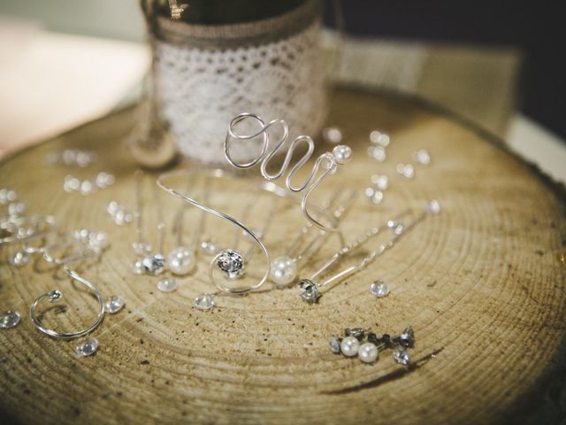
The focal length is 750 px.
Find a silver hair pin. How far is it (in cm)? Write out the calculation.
Position in the image: (393, 225)
Endpoints: (300, 294), (436, 202)
Apparent span = √((436 - 300)² + (294 - 202)²) = 164 px
Actual span ≈ 6.2 cm
Distance from the camera = focal length × actual span / apparent span = 750 × 6.2 / 164 = 28.4 cm
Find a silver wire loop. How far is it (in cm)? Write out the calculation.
Position in the image: (267, 157)
Endpoints: (230, 121), (337, 222)
Apparent span = √((337 - 230)² + (222 - 121)²) = 147 px
Actual span ≈ 5.3 cm
Distance from the camera = focal length × actual span / apparent span = 750 × 5.3 / 147 = 27.0 cm
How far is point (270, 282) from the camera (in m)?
0.278
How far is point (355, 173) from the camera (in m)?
0.332
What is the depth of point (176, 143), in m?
0.328
